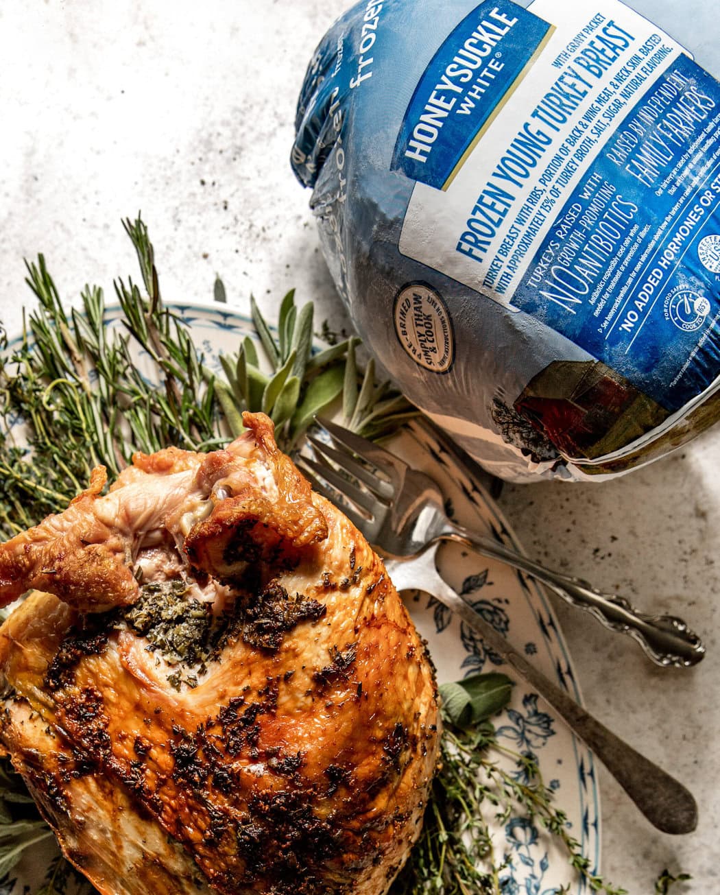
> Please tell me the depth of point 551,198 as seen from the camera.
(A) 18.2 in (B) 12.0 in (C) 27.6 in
A
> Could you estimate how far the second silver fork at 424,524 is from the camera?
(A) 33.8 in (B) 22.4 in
B
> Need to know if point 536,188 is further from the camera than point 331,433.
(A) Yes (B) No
B
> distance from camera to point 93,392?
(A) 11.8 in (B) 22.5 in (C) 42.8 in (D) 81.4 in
B
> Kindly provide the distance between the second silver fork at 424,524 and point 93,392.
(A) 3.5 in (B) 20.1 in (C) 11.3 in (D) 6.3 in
D
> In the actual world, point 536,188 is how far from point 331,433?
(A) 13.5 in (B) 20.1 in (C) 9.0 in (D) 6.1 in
D
